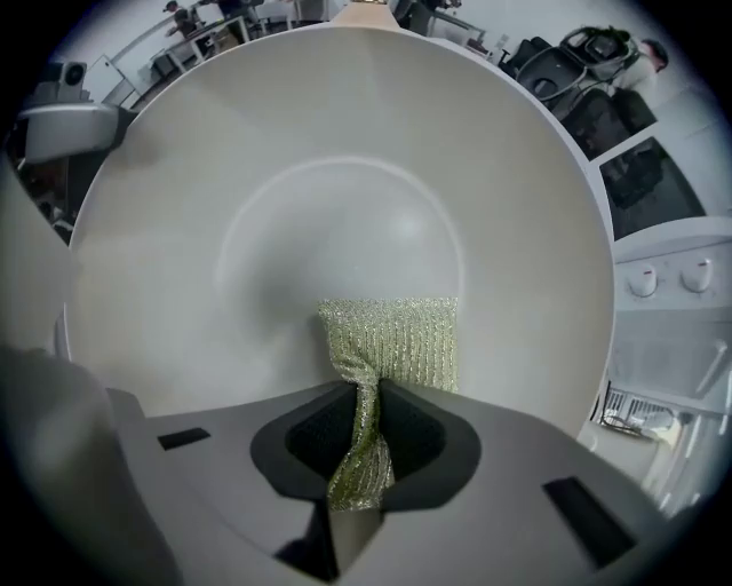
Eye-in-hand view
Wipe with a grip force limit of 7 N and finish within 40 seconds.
Q: The spot at pixel 402,374 closer than 6 inches to the lens? (Y/N)
A: Y
Q: Compute the depth of the scrubber at 394,338 in camera coordinates. Reply in plain English.
A: I'd say 4.4 inches.
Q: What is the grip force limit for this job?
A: 7 N
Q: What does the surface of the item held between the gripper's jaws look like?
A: It is glittery and yellow-green, with ribbed lines running along it.
Q: How far back from the lens is the spot at pixel 245,308? Reply in plain English.
A: Estimated at 4.7 inches.
Q: How far back from the lens is the spot at pixel 375,403? Reply in plain English.
A: It's roughly 3.8 inches from the lens.
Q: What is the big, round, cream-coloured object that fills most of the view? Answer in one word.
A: Pan
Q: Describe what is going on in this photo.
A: A gripper is holding a sparkly yellow-green cloth inside a large cream-coloured pan. Around the pan's rim there is a room with desks, dark chairs and people in the background. A white appliance-like panel with two knobs is on the right.
